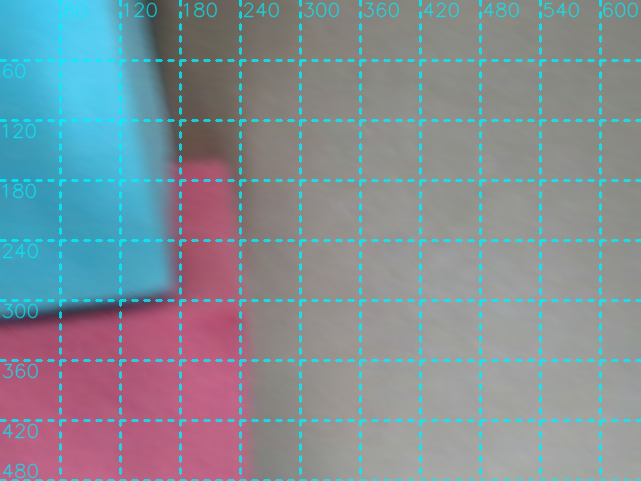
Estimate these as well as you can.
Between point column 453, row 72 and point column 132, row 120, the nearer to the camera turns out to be point column 132, row 120.
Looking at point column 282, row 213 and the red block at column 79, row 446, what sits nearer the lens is the red block at column 79, row 446.
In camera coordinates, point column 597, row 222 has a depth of 0.203 m.
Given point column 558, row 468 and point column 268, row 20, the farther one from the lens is point column 558, row 468.
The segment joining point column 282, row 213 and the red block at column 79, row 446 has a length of 0.070 m.
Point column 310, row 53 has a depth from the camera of 0.177 m.
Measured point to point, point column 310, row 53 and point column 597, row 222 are 0.072 m apart.
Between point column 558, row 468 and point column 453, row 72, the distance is 0.108 m.
